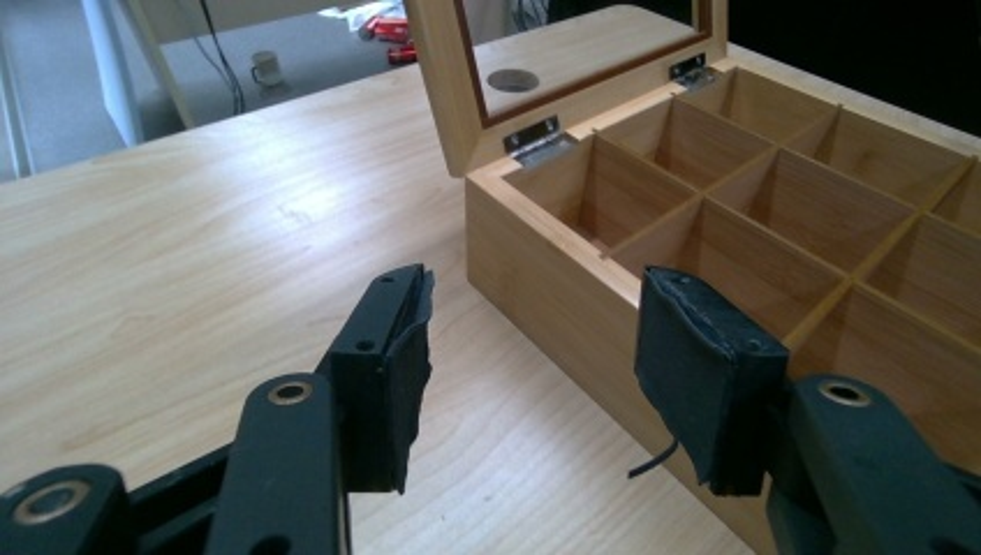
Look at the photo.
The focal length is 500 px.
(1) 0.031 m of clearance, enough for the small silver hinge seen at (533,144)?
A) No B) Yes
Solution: B) Yes
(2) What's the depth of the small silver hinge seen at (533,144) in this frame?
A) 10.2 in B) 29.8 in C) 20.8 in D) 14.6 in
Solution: A) 10.2 in
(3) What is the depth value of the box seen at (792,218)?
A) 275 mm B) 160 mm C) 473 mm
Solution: A) 275 mm
